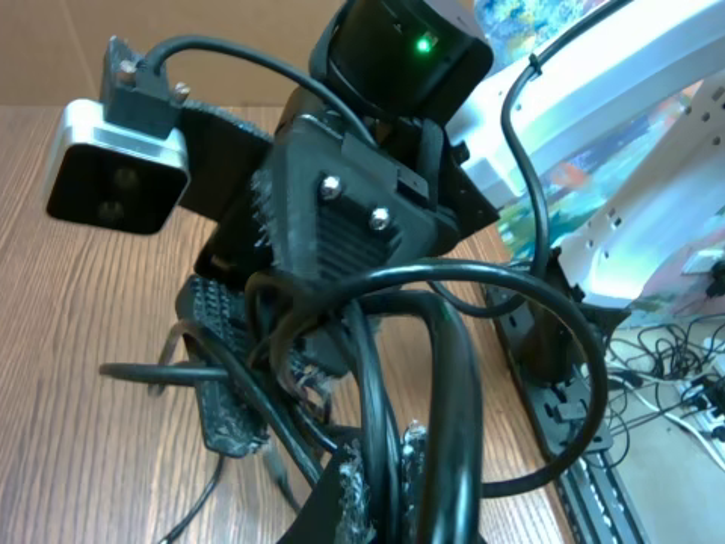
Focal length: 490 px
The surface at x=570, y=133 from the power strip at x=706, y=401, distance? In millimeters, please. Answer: approx. 1607 millimeters
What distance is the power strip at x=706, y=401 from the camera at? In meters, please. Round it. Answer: approx. 1.47 meters
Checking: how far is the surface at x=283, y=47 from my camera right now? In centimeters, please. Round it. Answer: approx. 79 centimeters
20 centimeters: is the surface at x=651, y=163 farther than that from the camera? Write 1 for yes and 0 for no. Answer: 1
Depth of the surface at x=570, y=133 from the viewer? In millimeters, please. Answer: approx. 273 millimeters
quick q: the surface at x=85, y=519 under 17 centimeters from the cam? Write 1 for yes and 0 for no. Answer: 0
